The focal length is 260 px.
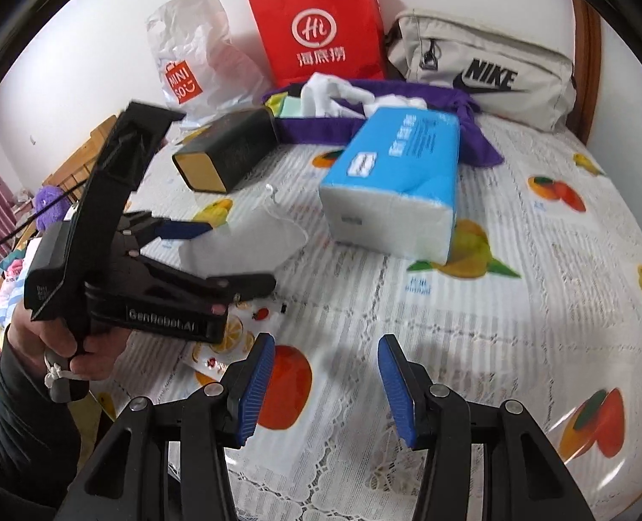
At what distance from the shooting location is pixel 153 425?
0.056 meters

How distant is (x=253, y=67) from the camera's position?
0.437 meters

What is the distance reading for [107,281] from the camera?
9.5cm

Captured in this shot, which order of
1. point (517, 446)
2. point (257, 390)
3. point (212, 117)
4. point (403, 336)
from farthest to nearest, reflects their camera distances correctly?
1. point (212, 117)
2. point (403, 336)
3. point (257, 390)
4. point (517, 446)

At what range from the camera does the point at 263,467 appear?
110 millimetres

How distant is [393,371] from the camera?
0.091 metres

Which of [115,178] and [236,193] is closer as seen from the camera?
[115,178]

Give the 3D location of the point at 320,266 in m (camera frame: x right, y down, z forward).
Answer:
(0.000, 0.005, 0.192)

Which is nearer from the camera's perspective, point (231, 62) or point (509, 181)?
point (509, 181)

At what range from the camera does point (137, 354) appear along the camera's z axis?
0.565 feet

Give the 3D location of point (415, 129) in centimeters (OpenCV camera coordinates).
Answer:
(7.8, -11.0, 18.7)

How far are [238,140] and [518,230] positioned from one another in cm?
30.4

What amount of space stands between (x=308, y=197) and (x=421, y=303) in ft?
0.496

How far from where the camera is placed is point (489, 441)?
0.183 feet

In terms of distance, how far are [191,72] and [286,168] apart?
0.358 meters

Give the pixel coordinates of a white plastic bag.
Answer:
[193, 65]

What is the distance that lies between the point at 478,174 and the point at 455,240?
4.36 inches

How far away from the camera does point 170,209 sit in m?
0.303
